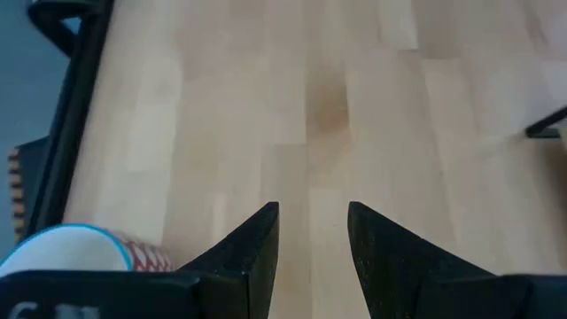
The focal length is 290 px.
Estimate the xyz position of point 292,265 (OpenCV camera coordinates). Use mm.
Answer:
(6, 96, 269)

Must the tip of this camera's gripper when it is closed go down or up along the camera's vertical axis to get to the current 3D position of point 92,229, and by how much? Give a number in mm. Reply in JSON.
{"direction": "down", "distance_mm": 23}

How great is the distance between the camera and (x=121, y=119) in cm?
31.6

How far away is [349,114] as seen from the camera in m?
0.320

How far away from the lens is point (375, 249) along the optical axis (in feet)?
0.264

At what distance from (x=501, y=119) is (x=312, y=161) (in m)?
0.221

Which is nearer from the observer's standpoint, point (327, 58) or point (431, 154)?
point (431, 154)

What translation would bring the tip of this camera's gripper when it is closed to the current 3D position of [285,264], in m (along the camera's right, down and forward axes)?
(-0.010, 0.077, 0.160)

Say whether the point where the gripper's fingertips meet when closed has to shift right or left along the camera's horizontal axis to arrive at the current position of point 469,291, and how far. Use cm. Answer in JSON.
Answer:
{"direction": "right", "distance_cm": 1.9}

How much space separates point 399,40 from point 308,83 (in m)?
0.131

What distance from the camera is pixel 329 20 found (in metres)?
0.364

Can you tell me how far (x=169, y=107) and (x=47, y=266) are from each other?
0.195 metres

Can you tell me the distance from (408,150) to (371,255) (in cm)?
25.1

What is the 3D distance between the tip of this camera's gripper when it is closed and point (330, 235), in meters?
0.179

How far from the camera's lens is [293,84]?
332 mm

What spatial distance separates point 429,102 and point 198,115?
262 mm

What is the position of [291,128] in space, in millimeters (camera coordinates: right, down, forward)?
(6, -37, 314)

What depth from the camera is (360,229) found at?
91mm

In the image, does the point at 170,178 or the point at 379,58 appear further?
the point at 379,58

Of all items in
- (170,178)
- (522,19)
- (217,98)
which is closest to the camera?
(170,178)

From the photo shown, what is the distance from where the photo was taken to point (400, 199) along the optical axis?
0.289 m

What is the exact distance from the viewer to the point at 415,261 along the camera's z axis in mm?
63

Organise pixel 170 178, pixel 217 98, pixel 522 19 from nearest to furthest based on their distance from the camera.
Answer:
pixel 170 178 → pixel 217 98 → pixel 522 19

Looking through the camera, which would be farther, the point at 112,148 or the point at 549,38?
the point at 549,38

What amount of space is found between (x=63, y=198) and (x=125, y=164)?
0.063 metres

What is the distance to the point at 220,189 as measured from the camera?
0.292m

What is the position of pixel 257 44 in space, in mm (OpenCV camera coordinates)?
(-35, -145, 350)
